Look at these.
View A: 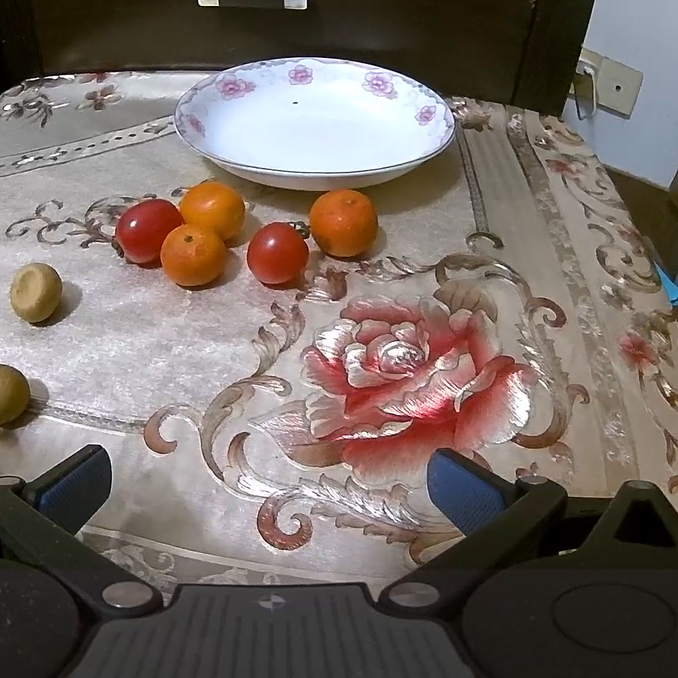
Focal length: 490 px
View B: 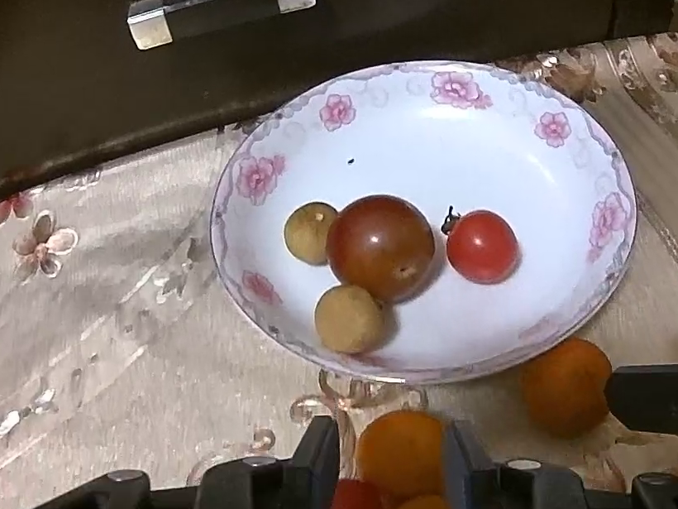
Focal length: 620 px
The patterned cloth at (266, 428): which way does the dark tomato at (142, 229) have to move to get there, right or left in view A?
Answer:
right
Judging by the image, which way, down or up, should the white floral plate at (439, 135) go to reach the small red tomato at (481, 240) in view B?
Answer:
down
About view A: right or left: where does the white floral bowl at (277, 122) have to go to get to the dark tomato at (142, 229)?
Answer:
left
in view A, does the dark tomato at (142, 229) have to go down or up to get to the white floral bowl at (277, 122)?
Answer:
up
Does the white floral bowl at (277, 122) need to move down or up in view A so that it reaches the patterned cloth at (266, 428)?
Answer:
down
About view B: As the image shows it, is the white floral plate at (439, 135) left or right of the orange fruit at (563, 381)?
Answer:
left
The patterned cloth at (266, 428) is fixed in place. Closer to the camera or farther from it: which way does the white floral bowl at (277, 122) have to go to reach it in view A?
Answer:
closer
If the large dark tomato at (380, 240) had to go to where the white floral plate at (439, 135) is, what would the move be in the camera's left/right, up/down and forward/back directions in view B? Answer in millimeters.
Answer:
29 millimetres right, 61 millimetres up, 78 millimetres forward
